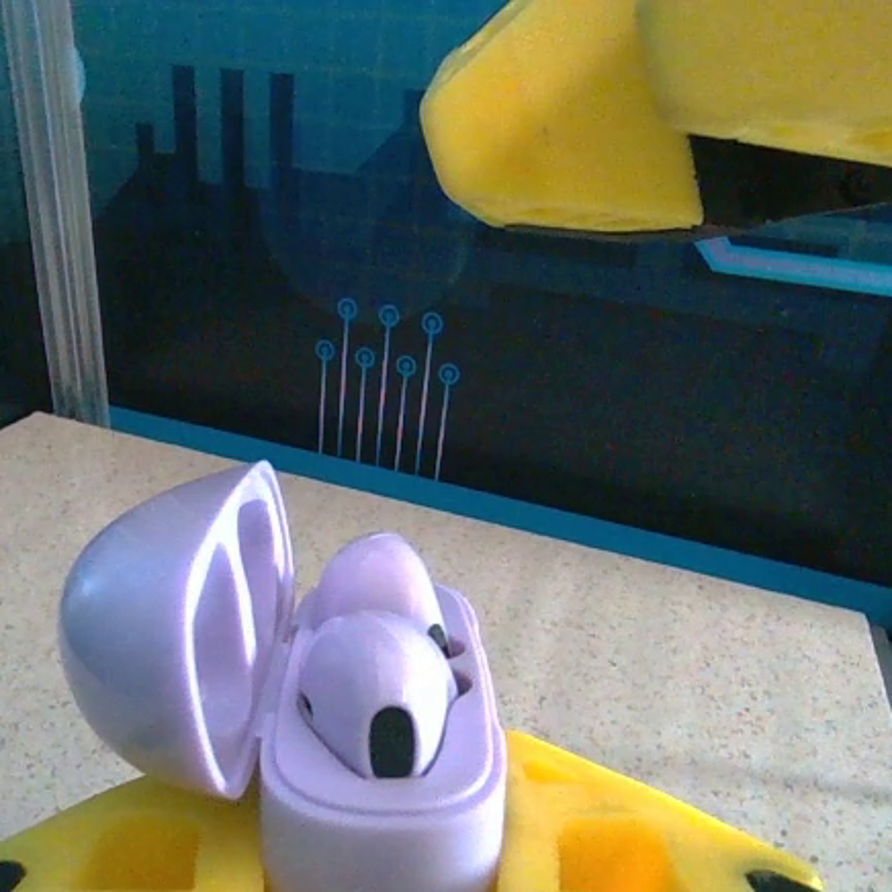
1. Someone facing the camera is told to glance toward the charging case near (187, 629). With 12 o'clock straight ahead, should they glance nearer 9 o'clock or 3 o'clock?
3 o'clock.
2. Sweeping sideways from the photo's centre, which direction gets you to the edge without ever passing the charging case near (187, 629), left or right?
Right.
